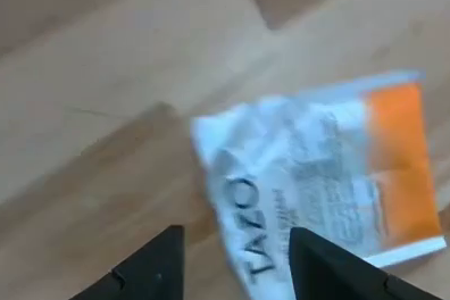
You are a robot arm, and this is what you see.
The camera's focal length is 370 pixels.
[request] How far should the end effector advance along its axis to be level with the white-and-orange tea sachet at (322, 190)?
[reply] 20 mm forward.
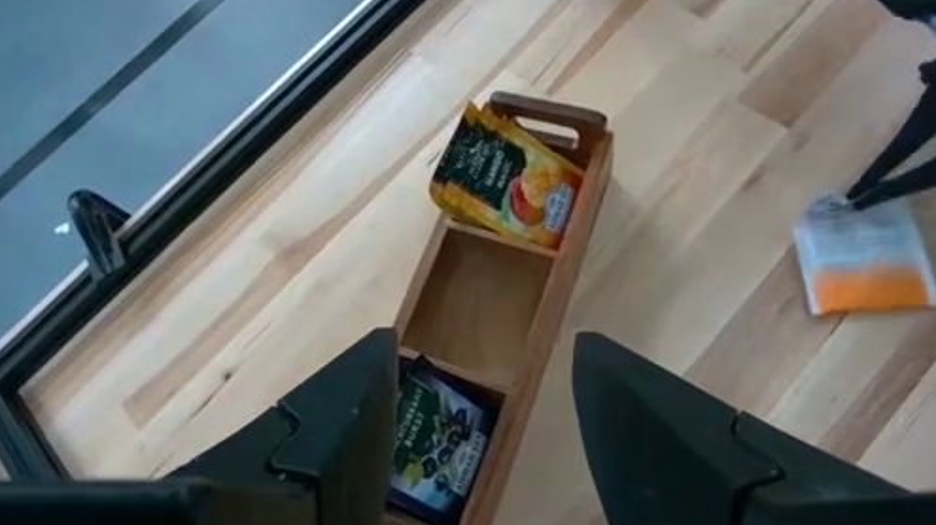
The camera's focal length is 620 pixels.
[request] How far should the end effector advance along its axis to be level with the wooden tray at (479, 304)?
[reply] 244 mm forward.
